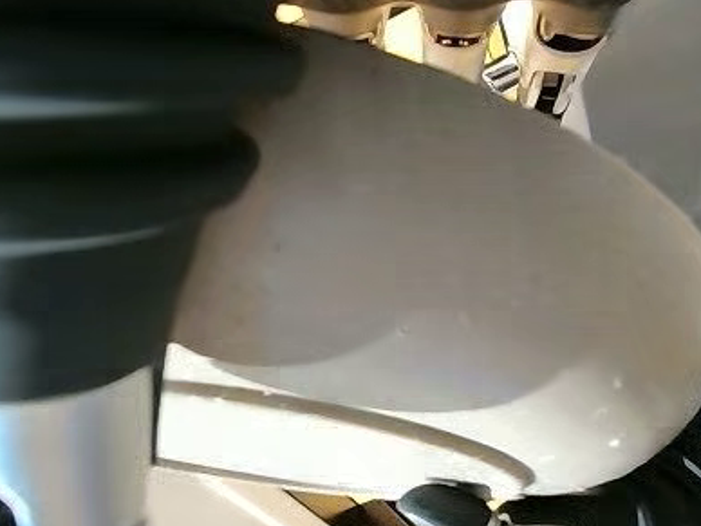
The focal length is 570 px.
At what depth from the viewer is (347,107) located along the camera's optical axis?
9.4 cm

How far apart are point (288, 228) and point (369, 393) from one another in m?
0.035

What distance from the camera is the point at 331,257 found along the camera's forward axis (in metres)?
0.095

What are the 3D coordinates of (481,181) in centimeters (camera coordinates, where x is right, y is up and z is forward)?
(2.3, 1.4, 10.2)

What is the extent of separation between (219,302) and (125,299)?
0.098 ft

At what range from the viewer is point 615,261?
113 mm

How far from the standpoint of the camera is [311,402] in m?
0.119

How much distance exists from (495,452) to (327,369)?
0.058 m

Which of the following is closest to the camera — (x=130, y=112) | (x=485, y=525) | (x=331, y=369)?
(x=130, y=112)

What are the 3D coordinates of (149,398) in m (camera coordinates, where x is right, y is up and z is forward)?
(-0.028, -0.019, 0.080)

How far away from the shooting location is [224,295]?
9.2 cm

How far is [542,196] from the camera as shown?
0.106 meters

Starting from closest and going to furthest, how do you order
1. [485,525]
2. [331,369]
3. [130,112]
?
[130,112] → [331,369] → [485,525]

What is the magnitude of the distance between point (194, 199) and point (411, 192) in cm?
4.5

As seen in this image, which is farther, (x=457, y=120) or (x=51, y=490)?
(x=457, y=120)

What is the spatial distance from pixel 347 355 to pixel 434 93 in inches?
1.86

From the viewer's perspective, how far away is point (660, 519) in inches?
6.64

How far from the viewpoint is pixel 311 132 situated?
0.303 feet

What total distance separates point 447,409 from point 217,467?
7.0 cm

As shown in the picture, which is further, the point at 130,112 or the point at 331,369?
the point at 331,369

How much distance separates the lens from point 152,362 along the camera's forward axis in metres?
0.075

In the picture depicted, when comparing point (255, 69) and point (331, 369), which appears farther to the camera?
point (331, 369)

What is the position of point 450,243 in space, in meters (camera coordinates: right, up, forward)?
(0.018, 0.003, 0.101)
